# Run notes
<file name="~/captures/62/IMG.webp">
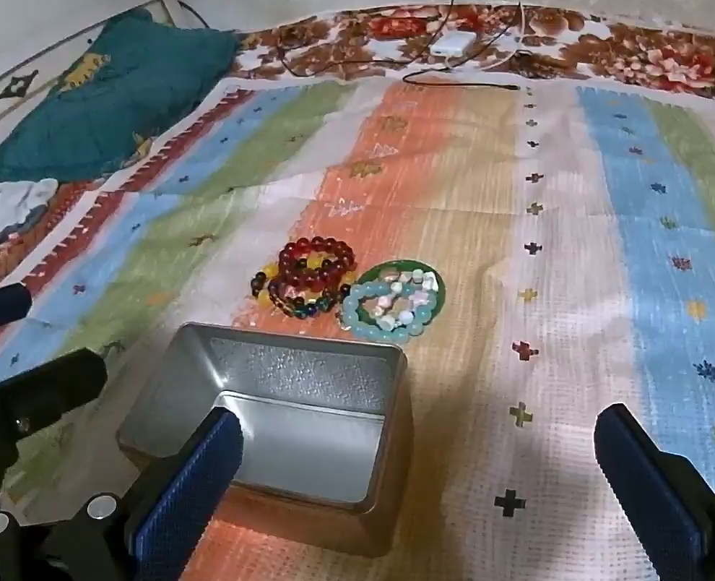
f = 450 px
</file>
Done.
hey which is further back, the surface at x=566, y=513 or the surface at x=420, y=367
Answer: surface at x=420, y=367
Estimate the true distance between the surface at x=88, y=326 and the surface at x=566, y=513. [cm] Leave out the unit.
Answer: 42.4
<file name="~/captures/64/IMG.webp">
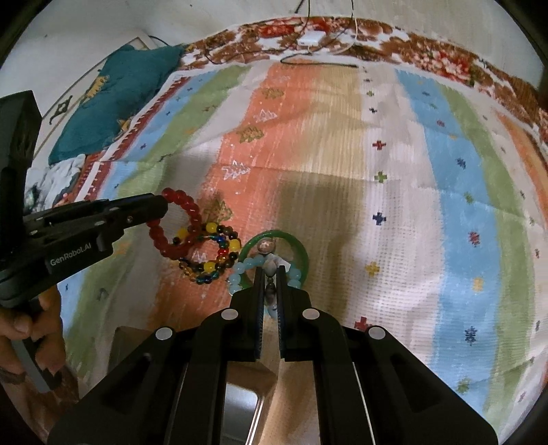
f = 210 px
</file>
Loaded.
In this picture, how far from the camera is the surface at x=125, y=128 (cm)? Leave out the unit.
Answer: 44.4
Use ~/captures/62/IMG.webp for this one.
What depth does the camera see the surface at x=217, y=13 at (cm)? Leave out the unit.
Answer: 109.8
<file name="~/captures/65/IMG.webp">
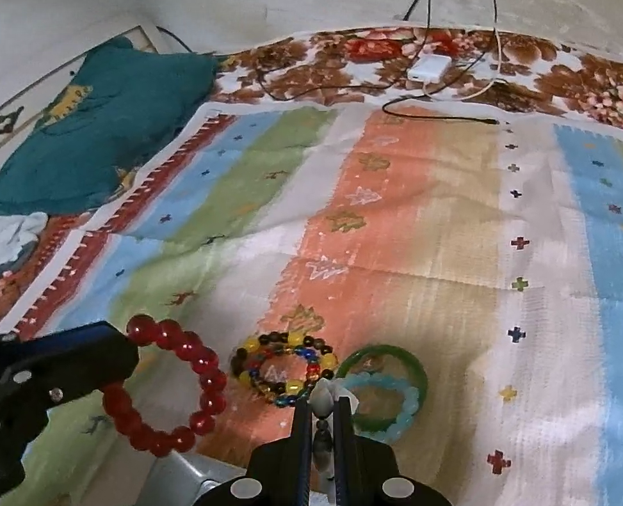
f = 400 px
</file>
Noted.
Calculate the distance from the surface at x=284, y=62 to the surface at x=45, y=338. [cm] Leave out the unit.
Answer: 94.6
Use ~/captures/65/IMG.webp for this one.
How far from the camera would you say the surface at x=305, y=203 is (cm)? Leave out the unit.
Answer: 49.4
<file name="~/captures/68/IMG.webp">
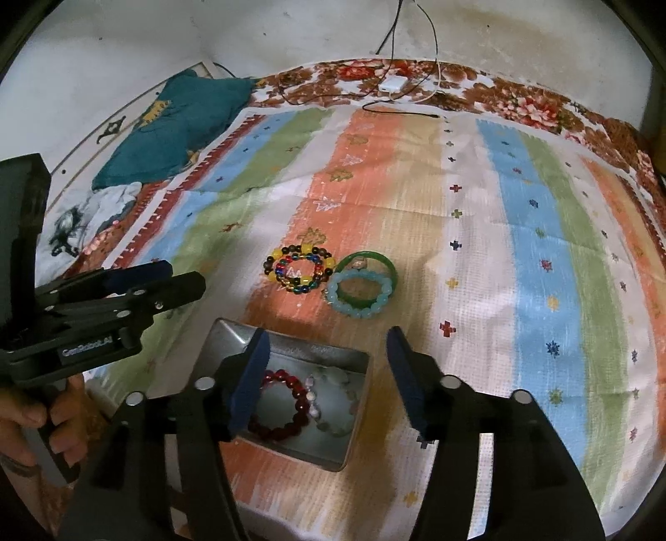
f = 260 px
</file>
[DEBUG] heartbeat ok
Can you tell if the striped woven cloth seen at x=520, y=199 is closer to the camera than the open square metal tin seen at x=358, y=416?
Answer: No
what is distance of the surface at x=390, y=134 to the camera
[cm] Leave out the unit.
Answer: 47.8
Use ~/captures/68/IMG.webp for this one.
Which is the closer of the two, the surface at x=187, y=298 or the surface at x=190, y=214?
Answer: surface at x=187, y=298
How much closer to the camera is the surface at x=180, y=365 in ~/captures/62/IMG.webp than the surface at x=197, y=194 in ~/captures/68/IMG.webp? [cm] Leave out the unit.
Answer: 20.0
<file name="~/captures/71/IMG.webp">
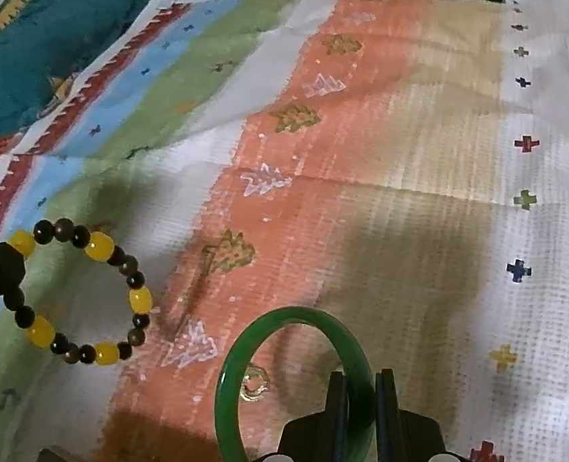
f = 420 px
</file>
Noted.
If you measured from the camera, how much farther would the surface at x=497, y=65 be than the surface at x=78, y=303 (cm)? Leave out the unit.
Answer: 5.7
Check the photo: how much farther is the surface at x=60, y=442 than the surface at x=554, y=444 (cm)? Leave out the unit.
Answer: 7.1
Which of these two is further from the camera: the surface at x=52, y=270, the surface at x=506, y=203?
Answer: surface at x=52, y=270
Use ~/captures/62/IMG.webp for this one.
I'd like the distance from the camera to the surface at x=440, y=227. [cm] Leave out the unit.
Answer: 40.6
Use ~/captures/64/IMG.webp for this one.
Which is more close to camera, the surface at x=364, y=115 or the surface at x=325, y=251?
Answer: surface at x=325, y=251
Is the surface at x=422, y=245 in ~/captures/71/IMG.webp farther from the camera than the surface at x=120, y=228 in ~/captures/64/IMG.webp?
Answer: Yes
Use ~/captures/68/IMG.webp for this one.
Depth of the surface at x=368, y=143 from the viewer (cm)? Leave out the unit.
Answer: 46.6
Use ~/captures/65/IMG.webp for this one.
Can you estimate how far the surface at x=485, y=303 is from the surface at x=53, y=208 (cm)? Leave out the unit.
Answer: 72.7
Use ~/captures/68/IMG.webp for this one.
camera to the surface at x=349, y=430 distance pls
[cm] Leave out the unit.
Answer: 20.0
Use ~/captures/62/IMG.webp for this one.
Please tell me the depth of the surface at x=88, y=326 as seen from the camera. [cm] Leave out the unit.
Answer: 37.8
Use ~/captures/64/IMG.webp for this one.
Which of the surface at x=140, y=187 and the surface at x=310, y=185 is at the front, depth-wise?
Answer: surface at x=310, y=185
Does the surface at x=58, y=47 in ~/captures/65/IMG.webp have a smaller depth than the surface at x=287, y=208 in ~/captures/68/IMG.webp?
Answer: No
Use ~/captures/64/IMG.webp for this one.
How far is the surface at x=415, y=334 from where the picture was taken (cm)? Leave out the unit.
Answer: 14.7
